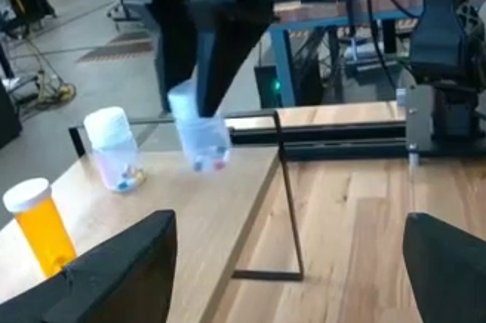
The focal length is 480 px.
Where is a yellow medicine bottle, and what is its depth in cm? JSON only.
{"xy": [27, 199], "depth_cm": 27.5}
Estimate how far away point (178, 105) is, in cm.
31.5
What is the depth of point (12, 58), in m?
4.49
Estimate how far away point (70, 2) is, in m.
5.37
